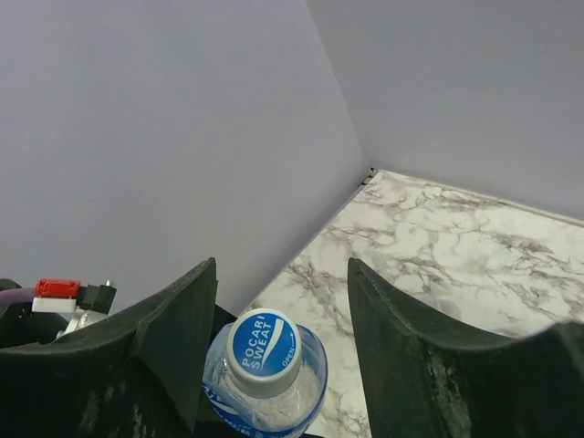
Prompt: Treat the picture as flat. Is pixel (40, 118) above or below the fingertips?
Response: In the picture, pixel (40, 118) is above the fingertips.

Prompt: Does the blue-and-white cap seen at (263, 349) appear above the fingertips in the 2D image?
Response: No.

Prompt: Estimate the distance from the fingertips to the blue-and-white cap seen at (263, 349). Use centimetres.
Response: I'd put it at 3.2 centimetres.

